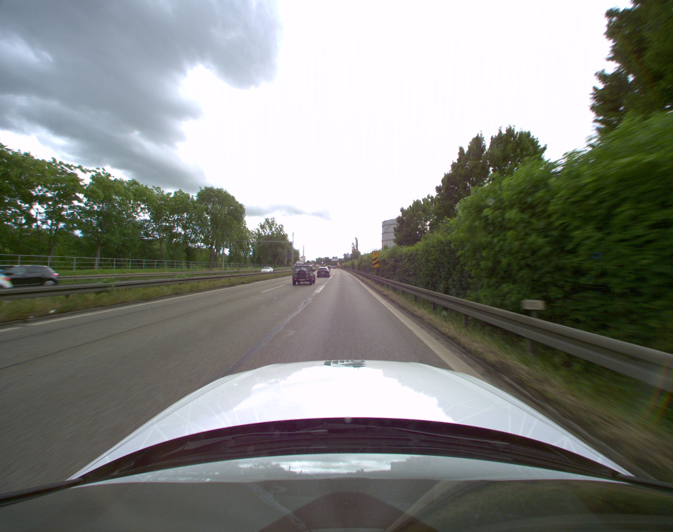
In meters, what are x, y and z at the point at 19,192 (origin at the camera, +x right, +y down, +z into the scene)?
(-31.62, -6.94, 24.73)

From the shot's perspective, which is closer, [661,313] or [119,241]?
[661,313]

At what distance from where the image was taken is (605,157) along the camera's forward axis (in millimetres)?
3263

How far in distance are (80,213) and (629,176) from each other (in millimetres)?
44294

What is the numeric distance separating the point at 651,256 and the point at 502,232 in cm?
217

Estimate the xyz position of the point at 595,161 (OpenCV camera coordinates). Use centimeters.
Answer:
(340, -135, 336)

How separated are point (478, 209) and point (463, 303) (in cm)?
214

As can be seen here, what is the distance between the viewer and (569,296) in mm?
3880

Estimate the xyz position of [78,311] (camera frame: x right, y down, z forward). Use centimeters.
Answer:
(-878, 155, 842)

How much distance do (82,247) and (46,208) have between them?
965cm

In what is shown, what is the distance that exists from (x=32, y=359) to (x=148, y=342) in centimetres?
157

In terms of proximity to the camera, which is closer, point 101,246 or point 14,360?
point 14,360

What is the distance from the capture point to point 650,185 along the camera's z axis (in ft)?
9.09

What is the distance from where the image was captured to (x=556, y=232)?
3919 mm

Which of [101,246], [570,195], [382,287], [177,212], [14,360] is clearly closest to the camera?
[570,195]

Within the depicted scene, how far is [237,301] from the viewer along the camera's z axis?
11.1 m

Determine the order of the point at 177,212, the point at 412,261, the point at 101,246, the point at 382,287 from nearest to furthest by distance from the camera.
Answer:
the point at 412,261
the point at 382,287
the point at 101,246
the point at 177,212

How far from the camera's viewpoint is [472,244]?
568 cm

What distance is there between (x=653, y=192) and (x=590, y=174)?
1.99ft

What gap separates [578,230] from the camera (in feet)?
11.1

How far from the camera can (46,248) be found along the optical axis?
84.5 ft

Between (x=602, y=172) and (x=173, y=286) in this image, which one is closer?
(x=602, y=172)

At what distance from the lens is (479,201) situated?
580 cm
